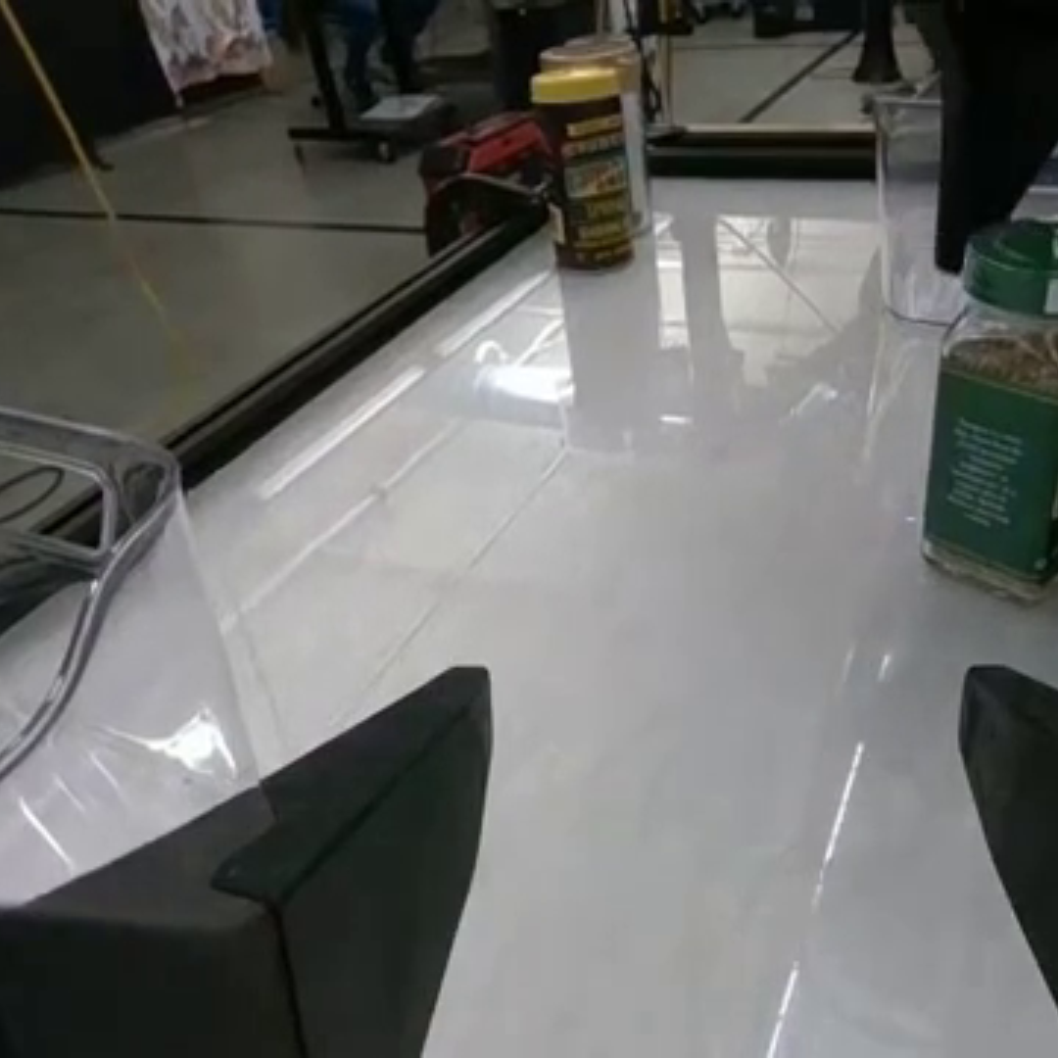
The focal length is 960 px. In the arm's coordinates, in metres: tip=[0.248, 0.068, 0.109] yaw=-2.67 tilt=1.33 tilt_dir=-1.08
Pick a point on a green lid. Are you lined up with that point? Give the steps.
Green lid: at (1033, 271)
Going straight down, the gripper lands: below the picture
Offset right in the picture ≈ 0.089 m
Offset up in the picture ≈ 0.161 m
Picture right, in the arm's axes = (cos(yaw), sin(yaw)) = (cos(-2.67), sin(-2.67)) = (-0.891, -0.454)
Picture up, in the arm's axes = (-sin(yaw), cos(yaw)) = (0.454, -0.891)
Move = offset right × picture right + offset up × picture up = 0.089 × (-0.891, -0.454) + 0.161 × (0.454, -0.891) = (-0.006, -0.184) m
Goal = tip + move = (0.248, 0.068) + (-0.006, -0.184) = (0.242, -0.116) m
Distance to move = √((-0.006)² + (-0.184)²) = 0.184 m
Lined up (within 0.02 m)? 0.184 ≥ 0.02, so no
